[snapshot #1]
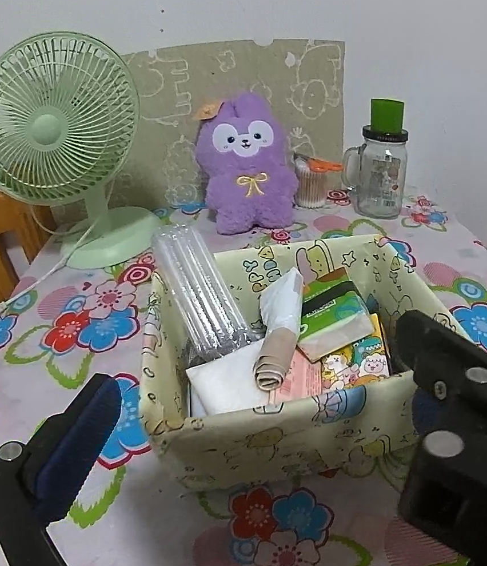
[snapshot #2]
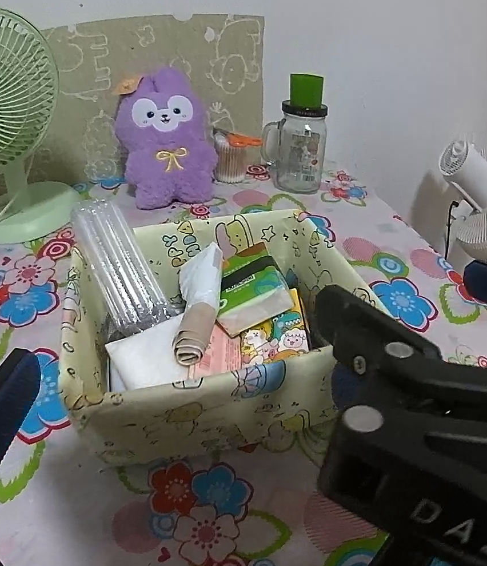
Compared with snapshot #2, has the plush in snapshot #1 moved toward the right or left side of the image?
right
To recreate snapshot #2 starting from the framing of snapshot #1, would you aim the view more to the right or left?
right
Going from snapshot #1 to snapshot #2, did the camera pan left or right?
right
